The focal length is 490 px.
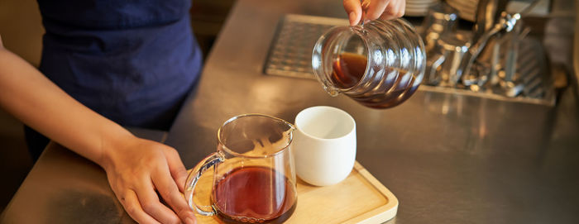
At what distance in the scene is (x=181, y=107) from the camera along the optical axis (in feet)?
3.67

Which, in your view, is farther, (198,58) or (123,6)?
(198,58)

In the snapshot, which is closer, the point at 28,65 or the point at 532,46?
the point at 28,65

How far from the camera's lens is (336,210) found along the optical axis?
77 cm

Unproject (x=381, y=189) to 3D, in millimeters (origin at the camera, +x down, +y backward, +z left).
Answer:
(127, -805, -150)

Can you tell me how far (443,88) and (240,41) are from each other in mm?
526

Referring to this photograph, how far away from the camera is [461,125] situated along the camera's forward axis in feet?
3.38

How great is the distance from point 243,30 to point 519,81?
705 millimetres

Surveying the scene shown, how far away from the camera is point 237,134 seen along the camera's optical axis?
0.75 metres

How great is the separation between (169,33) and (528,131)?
2.62ft

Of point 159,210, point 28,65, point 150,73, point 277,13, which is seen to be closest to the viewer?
point 159,210

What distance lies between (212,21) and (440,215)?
5.44 ft

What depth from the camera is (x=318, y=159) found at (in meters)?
0.76

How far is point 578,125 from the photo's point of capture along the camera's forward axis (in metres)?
1.05

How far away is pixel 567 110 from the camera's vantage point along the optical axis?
1.08 metres

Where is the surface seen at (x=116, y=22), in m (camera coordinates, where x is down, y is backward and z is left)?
(-0.18, -1.01, 0.36)

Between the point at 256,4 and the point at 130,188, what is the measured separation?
0.82 metres

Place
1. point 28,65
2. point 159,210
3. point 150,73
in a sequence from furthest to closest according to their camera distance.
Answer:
point 150,73, point 28,65, point 159,210

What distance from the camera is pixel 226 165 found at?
681mm

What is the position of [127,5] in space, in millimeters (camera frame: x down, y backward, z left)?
(-217, -1004, 329)

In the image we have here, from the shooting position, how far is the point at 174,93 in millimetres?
1159

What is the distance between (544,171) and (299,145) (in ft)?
1.61
